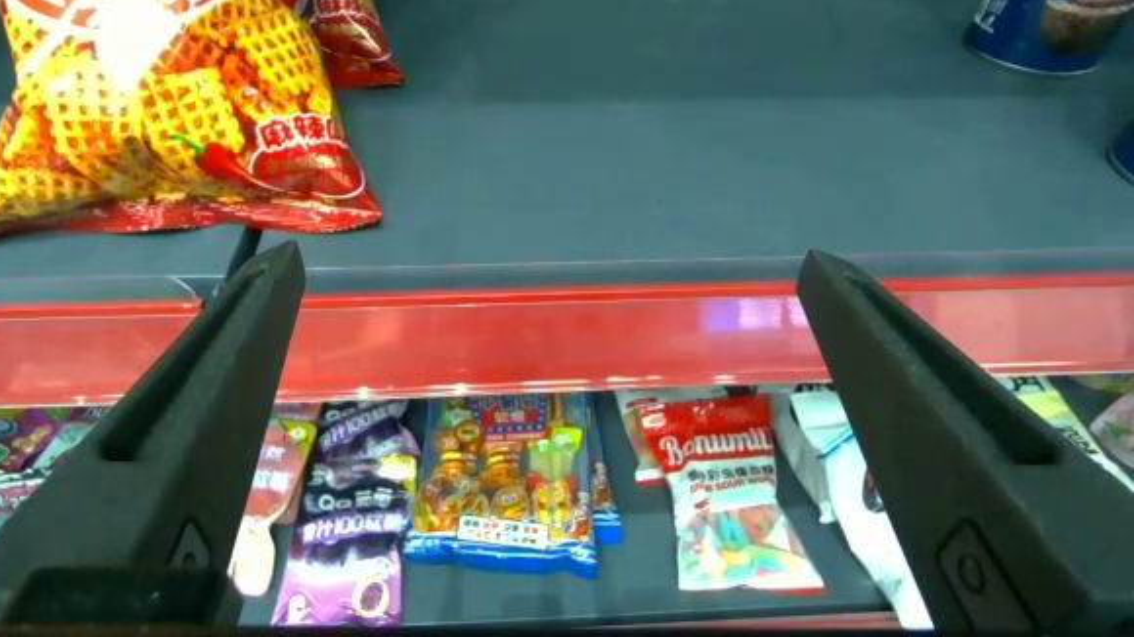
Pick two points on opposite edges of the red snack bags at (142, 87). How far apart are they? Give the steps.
Real span ≈ 16.9 cm
Opposite edges: (14, 87), (374, 87)
Apparent span = 374 - 14 = 360 px
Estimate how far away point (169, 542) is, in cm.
7.3
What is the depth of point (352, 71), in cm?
33.9
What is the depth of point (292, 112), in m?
0.24
